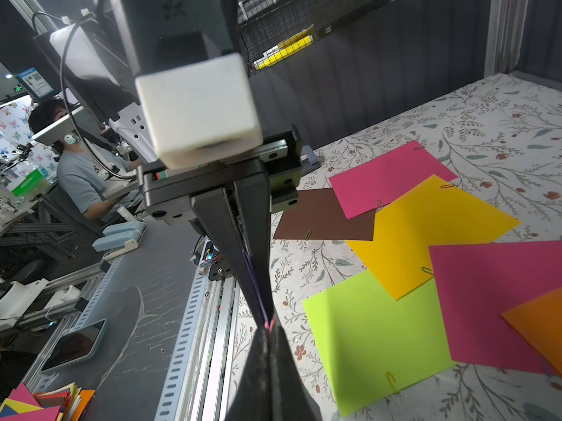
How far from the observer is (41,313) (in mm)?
669

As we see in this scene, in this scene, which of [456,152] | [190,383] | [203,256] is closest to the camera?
[190,383]

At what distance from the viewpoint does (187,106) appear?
0.062m

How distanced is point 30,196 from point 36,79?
2697mm

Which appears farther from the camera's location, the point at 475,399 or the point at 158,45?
the point at 475,399

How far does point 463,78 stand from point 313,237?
1.991ft

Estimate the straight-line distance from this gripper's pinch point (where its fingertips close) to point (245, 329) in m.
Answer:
0.343

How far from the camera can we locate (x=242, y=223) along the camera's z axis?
132 millimetres

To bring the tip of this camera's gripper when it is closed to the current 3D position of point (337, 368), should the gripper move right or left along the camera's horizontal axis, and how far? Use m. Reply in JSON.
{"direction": "right", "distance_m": 0.075}

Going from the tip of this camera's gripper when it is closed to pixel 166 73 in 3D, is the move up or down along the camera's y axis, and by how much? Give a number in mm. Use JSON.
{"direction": "up", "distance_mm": 83}

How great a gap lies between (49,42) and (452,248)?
0.635 meters

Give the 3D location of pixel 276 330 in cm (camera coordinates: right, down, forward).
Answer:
(-0.2, 4.2, 9.0)

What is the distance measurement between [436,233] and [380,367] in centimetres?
21.1

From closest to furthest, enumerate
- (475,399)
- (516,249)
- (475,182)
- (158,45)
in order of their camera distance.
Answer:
1. (158,45)
2. (475,399)
3. (516,249)
4. (475,182)

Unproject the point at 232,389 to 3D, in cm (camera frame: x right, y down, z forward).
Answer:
(-7.2, 24.4, 34.6)

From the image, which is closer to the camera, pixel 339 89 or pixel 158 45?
pixel 158 45

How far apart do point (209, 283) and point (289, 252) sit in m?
0.190

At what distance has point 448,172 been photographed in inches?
18.05

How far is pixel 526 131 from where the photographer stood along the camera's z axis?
448 millimetres

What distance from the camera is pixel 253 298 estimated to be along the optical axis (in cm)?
13.2

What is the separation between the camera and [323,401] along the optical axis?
29.5 cm

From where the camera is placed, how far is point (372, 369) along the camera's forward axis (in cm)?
29.8

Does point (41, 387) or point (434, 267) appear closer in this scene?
point (434, 267)

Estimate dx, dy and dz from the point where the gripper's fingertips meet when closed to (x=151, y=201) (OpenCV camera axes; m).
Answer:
(-0.067, -0.054, 0.030)

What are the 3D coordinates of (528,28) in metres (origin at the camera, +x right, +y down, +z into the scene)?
(0.552, -0.378, 0.542)

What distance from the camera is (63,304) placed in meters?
0.652

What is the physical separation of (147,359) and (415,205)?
1.852ft
